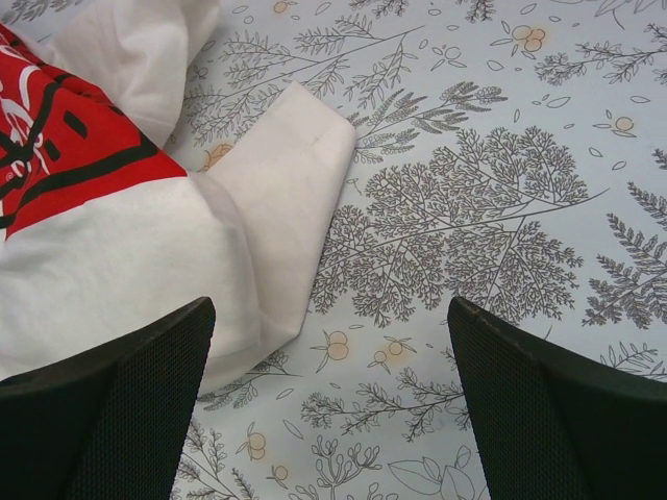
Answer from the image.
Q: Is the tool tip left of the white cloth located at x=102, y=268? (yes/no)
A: No
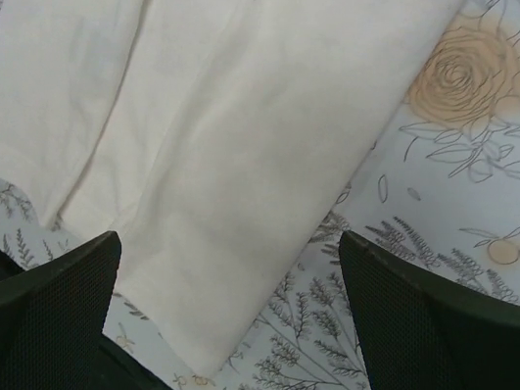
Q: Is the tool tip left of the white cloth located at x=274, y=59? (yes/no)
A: Yes
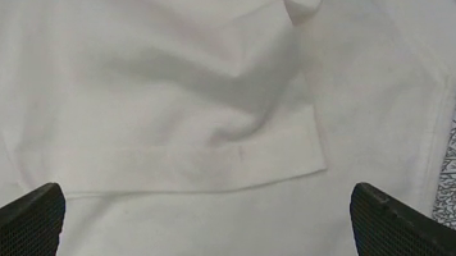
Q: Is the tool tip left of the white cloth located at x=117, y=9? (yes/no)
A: No
